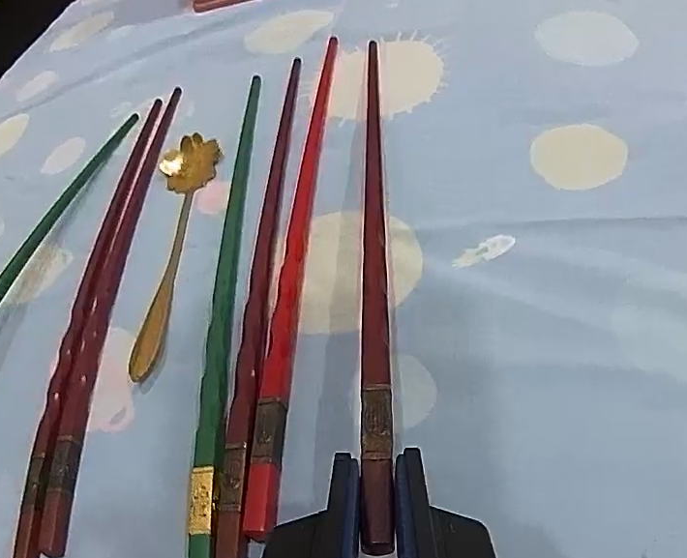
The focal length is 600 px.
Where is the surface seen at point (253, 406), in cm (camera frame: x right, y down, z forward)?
(-2.6, 3.7, 17.0)

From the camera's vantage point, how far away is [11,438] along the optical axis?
0.190 meters

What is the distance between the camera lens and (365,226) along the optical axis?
0.655ft

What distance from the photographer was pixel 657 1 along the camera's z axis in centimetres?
25.3

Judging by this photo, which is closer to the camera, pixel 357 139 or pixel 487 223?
pixel 487 223

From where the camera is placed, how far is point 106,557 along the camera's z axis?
0.152 meters

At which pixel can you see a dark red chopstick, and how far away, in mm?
[375,276], 181 mm

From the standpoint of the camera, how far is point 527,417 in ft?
0.482

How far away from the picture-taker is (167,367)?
19.0cm

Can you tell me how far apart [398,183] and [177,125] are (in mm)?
131

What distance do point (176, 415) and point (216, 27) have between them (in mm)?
262

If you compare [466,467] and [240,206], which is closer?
[466,467]

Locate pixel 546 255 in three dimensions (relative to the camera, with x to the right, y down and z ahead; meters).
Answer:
(0.062, -0.008, 0.176)

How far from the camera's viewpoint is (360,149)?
0.759 ft

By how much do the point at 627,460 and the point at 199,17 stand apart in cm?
36.3

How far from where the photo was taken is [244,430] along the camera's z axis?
164 millimetres

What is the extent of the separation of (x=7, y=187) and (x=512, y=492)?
30.9 centimetres

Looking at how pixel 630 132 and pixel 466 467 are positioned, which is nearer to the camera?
pixel 466 467
